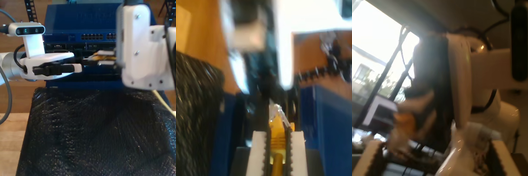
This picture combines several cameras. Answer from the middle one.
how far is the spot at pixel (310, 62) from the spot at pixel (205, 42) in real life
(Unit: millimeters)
Roughly 1169 mm.
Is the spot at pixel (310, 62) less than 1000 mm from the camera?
No.
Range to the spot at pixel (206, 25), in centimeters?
Roughly 173 cm.
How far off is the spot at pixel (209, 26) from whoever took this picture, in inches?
Roughly 69 in.
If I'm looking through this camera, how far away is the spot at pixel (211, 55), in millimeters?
Roughly 1708 mm.
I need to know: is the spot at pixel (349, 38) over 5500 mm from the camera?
No.
